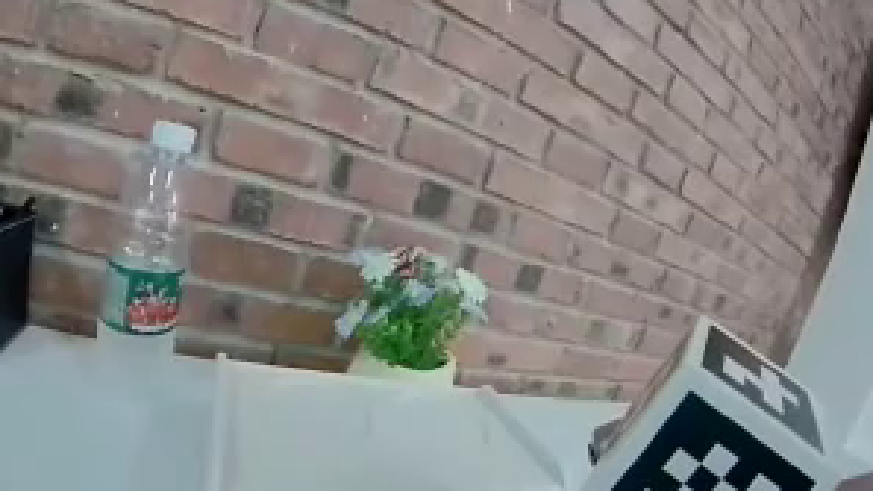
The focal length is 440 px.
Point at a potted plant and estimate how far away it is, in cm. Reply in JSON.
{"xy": [407, 304], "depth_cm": 41.0}
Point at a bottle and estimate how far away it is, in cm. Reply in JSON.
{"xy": [142, 230], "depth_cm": 29.4}
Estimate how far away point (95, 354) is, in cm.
34.8
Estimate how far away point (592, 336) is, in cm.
72.3
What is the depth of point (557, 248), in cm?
62.6
